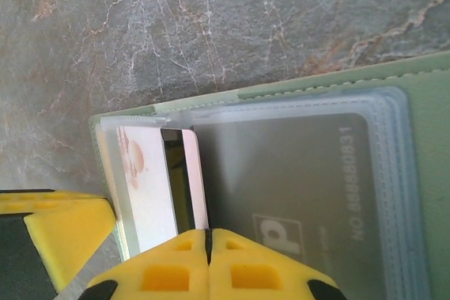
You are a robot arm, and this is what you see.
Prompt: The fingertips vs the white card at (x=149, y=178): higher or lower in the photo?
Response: lower

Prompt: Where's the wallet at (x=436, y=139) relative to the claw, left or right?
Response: right

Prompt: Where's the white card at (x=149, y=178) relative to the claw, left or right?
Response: left

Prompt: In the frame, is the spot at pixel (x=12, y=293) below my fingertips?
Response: yes

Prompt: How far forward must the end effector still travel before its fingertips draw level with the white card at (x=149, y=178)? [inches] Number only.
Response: 1.1

